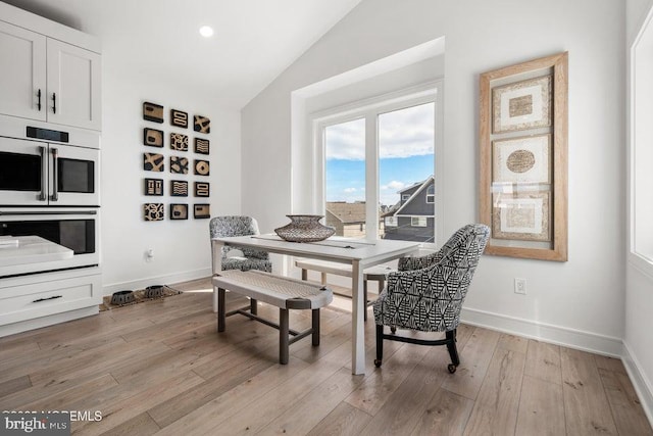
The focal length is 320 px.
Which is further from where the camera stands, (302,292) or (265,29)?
(265,29)

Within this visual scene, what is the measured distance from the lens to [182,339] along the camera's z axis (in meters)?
2.42

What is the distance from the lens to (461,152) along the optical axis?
2758mm

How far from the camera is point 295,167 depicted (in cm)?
433

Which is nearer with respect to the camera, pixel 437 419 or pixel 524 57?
pixel 437 419

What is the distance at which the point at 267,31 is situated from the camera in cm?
356

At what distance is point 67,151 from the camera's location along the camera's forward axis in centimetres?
272

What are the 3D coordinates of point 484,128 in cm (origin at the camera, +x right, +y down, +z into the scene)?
(127, -73, 260)

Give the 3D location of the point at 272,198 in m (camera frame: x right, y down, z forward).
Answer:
(-0.75, -0.27, 4.48)

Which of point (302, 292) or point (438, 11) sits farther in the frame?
point (438, 11)

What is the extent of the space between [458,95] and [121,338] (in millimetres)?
3344

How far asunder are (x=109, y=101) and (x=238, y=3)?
1.77m

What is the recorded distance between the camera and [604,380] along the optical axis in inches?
73.7

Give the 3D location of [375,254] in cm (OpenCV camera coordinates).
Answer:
(31, 23, 198)

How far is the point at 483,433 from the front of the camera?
1.44m

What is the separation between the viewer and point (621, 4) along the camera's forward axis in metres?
2.10

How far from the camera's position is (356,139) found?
159 inches

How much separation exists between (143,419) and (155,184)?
2.99 meters

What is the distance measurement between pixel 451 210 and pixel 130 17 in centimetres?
347

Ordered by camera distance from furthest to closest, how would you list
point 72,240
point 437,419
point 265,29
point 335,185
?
point 335,185 > point 265,29 > point 72,240 > point 437,419

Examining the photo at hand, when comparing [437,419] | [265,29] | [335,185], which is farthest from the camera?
[335,185]

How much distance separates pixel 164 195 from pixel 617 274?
4.45 meters

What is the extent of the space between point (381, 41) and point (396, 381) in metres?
3.13
